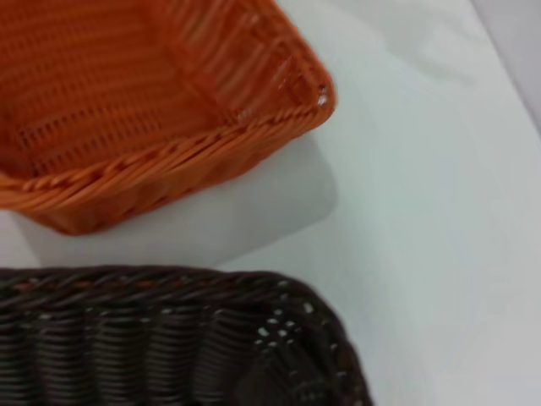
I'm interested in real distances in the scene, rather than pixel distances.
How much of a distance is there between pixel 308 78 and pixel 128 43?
152 millimetres

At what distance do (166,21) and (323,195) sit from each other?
17.3 centimetres

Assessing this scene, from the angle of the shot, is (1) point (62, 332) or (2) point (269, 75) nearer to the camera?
(1) point (62, 332)

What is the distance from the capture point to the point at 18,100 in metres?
0.328

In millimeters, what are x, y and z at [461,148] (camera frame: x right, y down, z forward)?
(157, -47, 435)

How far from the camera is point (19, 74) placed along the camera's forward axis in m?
0.336

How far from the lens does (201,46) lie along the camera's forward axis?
368 mm

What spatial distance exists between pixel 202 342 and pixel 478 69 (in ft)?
1.268

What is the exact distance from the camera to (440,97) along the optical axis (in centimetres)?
45.9

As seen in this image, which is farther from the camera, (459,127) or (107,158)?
(459,127)

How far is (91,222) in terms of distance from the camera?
279 millimetres

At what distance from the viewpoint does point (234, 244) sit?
331 mm

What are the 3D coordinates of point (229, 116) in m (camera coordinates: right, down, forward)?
(-0.033, -0.062, 0.362)

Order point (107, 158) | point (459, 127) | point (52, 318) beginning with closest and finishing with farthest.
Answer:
point (52, 318), point (107, 158), point (459, 127)

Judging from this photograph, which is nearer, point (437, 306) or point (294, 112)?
point (294, 112)

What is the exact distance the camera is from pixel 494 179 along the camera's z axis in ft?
1.400

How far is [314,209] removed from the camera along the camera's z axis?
1.188 ft

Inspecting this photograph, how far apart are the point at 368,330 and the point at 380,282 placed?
0.036 meters

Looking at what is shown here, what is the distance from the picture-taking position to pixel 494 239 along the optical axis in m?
0.395

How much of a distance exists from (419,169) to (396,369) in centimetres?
16.4

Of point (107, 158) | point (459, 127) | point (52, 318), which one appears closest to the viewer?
point (52, 318)

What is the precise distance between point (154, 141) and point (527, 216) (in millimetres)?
297

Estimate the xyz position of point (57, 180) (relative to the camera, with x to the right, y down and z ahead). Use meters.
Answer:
(-0.091, -0.010, 0.215)
